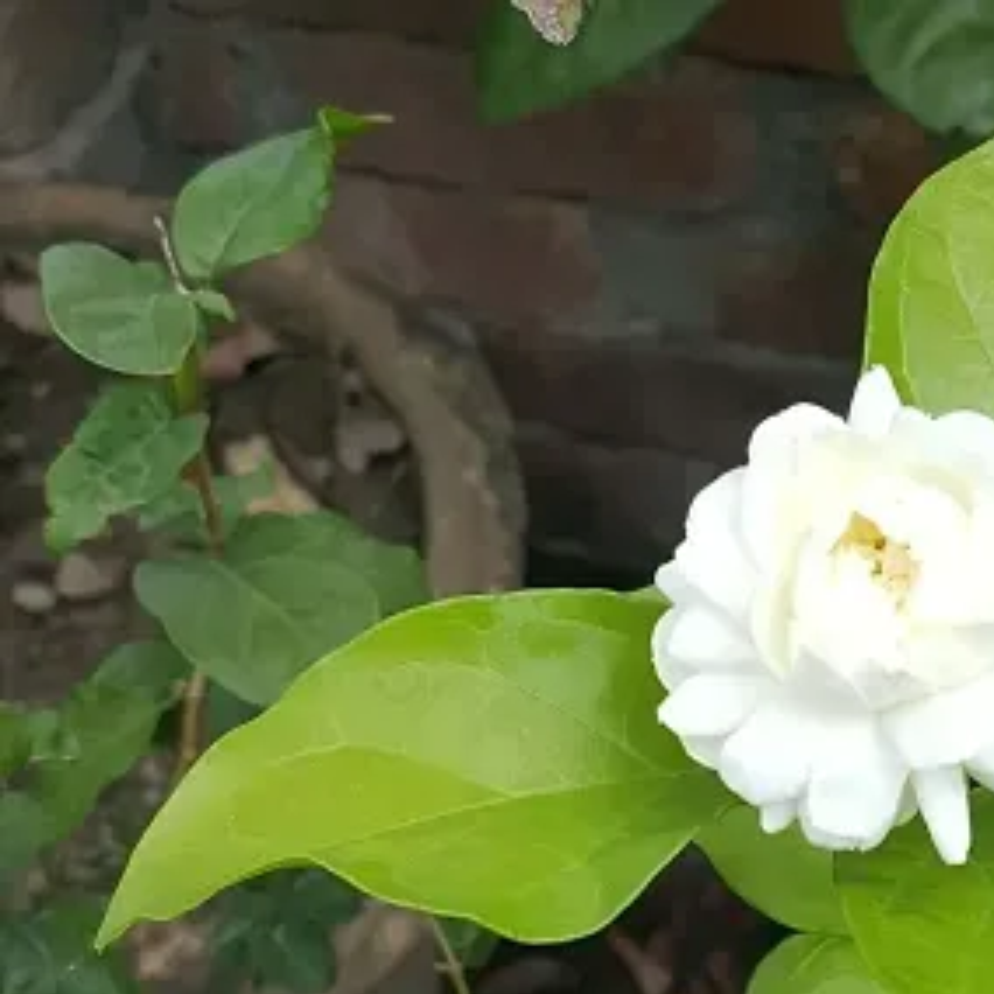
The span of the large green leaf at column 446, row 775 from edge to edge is 33 millimeters.
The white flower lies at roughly 301 millimeters from the camera.
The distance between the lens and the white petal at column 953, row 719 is 305 millimeters.
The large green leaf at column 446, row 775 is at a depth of 324 millimeters.
